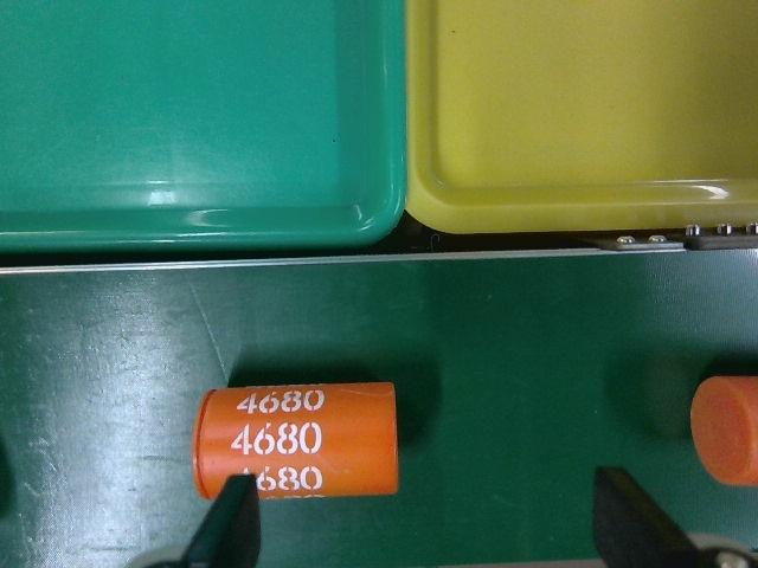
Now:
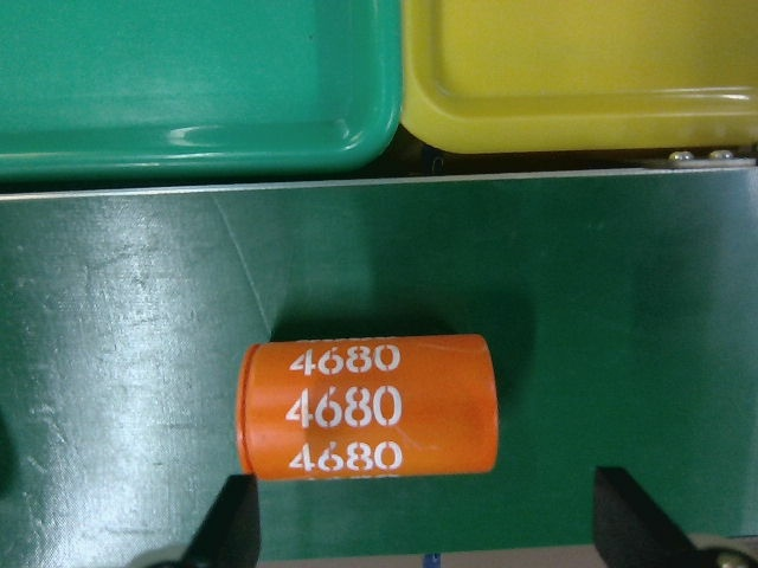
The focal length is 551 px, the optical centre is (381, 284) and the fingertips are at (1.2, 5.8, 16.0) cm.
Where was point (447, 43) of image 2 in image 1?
[443, 143]
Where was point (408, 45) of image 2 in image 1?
[411, 149]
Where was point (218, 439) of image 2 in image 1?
[183, 469]
